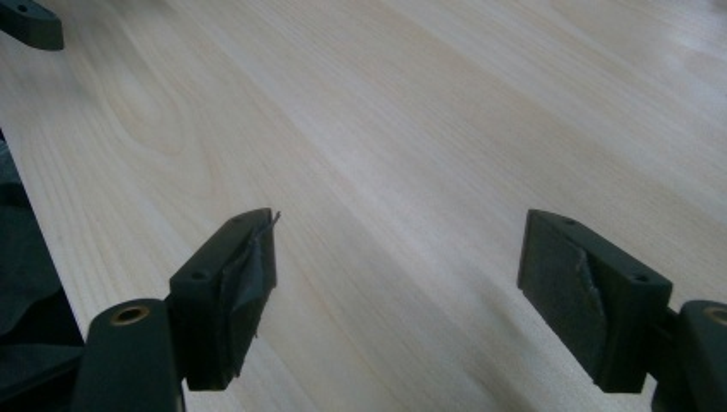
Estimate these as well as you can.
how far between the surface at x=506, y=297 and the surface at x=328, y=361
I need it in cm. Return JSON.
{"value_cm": 6.2}

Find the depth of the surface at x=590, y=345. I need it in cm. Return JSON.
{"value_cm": 7.3}

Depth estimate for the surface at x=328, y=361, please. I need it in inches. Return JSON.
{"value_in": 4.7}

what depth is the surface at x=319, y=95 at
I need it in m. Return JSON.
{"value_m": 0.170}

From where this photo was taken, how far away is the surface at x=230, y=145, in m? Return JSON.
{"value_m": 0.163}

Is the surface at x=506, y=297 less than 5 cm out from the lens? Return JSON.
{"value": false}

